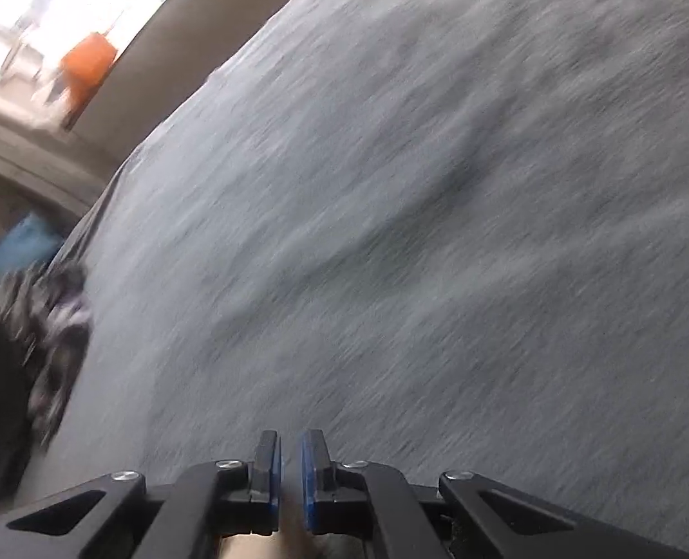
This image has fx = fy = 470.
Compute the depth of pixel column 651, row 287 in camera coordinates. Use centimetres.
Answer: 12.1
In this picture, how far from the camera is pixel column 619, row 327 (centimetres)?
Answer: 12.3
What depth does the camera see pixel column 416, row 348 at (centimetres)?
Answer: 17.2
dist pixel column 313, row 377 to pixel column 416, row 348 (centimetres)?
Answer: 5.1
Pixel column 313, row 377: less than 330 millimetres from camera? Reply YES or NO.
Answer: YES
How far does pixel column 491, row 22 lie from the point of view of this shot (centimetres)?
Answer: 23.9
